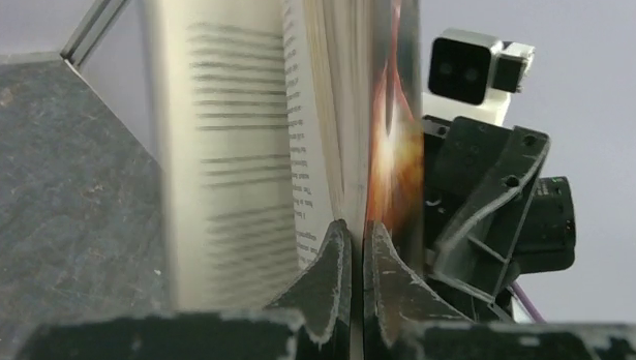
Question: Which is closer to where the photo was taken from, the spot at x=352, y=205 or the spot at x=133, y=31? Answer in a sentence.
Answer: Looking at the spot at x=352, y=205 and the spot at x=133, y=31, what sits nearer the lens is the spot at x=352, y=205.

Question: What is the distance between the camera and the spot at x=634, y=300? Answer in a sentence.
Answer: From the lens, the spot at x=634, y=300 is about 648mm away.

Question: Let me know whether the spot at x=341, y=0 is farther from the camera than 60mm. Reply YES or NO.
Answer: YES

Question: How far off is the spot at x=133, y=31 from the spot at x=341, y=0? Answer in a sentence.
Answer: The estimated distance from the spot at x=133, y=31 to the spot at x=341, y=0 is 733mm.

